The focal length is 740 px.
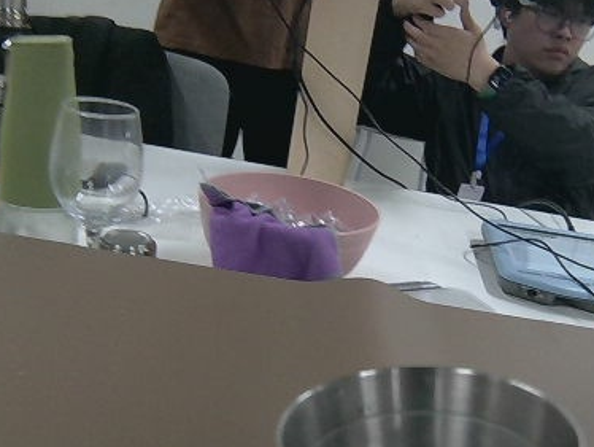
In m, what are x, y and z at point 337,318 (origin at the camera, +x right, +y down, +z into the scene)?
(0.029, 0.069, 0.530)

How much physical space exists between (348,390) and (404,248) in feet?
2.880

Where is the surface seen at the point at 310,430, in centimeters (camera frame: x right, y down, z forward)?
(0.2, 3.5, 12.4)

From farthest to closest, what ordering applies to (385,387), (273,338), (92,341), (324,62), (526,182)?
1. (526,182)
2. (324,62)
3. (273,338)
4. (92,341)
5. (385,387)

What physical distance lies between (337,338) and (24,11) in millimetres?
718

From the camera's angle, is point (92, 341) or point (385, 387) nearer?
point (385, 387)

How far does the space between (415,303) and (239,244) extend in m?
0.200

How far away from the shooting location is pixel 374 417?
13.0 centimetres

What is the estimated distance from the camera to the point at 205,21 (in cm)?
152.7

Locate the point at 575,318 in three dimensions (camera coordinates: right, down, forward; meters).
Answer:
(0.330, 0.112, 0.847)

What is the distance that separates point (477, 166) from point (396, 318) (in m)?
0.886

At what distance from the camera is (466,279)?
36.31 inches

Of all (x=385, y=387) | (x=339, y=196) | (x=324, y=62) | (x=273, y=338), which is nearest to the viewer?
(x=385, y=387)

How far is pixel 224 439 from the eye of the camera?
385 mm

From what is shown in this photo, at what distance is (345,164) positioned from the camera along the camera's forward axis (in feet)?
3.830

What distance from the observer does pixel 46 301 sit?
1.637 ft

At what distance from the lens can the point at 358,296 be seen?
0.566m

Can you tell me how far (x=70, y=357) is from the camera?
0.439m

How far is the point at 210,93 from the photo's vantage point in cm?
138.7

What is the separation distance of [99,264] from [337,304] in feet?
0.587

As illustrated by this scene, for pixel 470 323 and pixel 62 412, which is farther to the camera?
pixel 470 323

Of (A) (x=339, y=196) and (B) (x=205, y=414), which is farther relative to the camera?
(A) (x=339, y=196)
